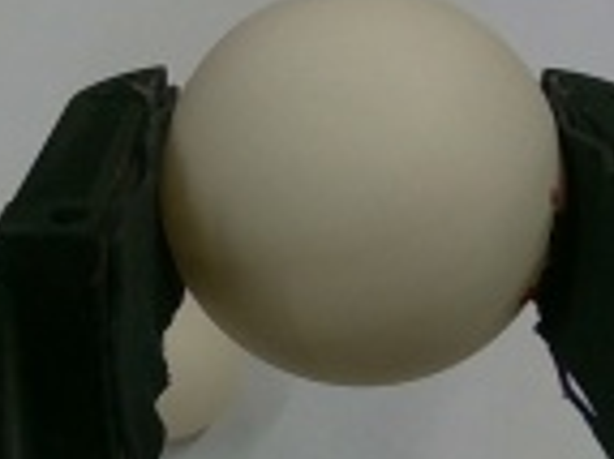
the surface at column 495, row 190 z-depth: 8.6 cm
Euclidean the surface at column 495, row 190–the gripped ball at column 358, row 182: 1.3 cm
the surface at column 521, row 366 vs the surface at column 88, row 422 closest: the surface at column 88, row 422
straight-line distance the surface at column 88, row 422 to the surface at column 79, row 396: 0.3 cm
